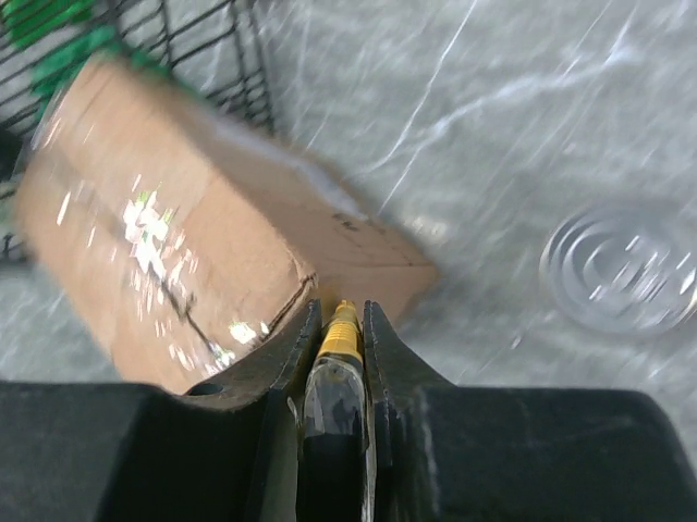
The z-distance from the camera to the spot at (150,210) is 19.0 cm.
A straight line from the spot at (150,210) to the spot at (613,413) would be 19.6 cm long.
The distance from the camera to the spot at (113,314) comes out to 19.7 cm.
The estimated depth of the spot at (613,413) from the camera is 3.2 cm.
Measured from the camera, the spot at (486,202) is 34.4 cm away.
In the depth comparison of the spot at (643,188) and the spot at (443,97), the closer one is the spot at (643,188).
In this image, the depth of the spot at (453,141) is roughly 35.7 cm.
